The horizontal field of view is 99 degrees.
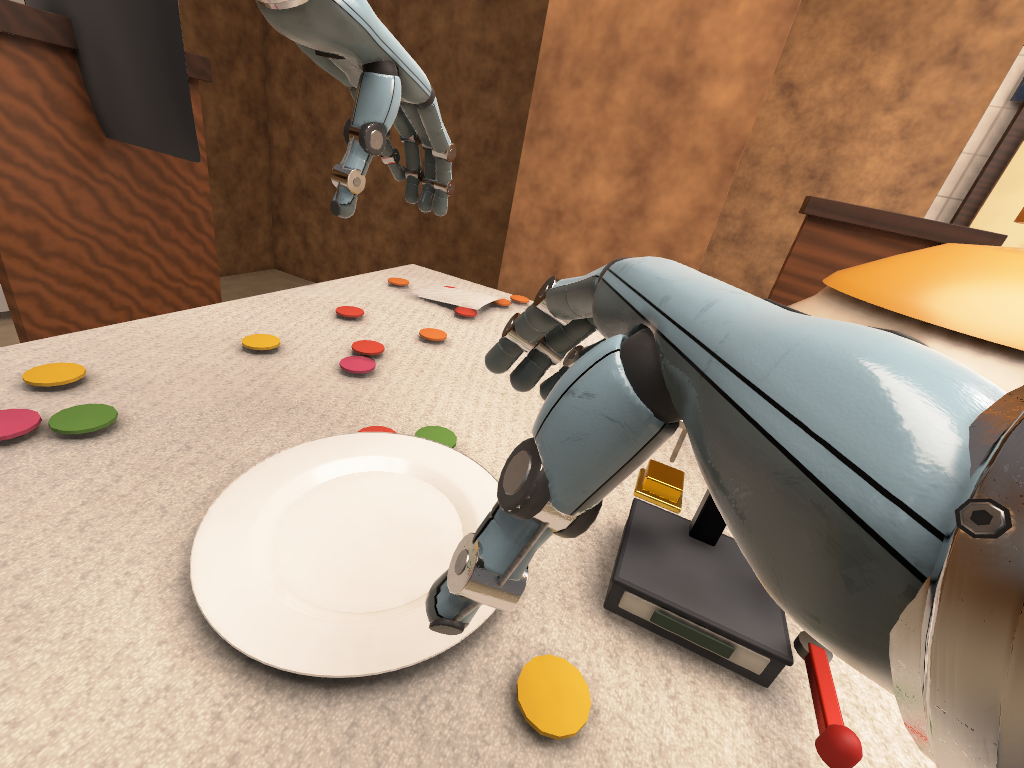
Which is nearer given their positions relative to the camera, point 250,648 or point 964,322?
point 250,648

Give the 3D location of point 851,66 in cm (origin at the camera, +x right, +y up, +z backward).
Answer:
(136.7, 127.9, -177.8)

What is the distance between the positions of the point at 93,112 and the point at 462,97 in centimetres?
188.3

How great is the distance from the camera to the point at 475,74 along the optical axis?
233.5cm

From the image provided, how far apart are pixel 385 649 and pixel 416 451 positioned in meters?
0.215

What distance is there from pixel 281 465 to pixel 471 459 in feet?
0.609

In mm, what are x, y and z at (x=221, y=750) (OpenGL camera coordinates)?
(-159, -201, -242)

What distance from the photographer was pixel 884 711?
33.7 cm

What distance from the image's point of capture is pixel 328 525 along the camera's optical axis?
384 millimetres

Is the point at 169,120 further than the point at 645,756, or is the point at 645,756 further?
the point at 169,120

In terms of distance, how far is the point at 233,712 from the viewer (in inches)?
10.17

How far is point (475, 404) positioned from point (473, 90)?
93.31 inches

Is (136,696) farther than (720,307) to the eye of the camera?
Yes

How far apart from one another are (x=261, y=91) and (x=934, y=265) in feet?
11.768

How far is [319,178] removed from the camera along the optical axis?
2.936 meters

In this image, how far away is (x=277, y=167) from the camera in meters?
3.036

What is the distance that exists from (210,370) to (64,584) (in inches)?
12.71

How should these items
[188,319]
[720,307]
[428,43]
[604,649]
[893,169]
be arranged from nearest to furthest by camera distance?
[720,307]
[604,649]
[188,319]
[893,169]
[428,43]

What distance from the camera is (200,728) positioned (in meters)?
0.249

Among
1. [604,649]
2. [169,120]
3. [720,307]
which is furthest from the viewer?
[169,120]

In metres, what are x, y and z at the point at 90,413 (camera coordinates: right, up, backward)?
(-0.417, -0.029, -0.437)

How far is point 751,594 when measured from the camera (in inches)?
14.23

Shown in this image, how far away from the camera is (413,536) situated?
15.40 inches
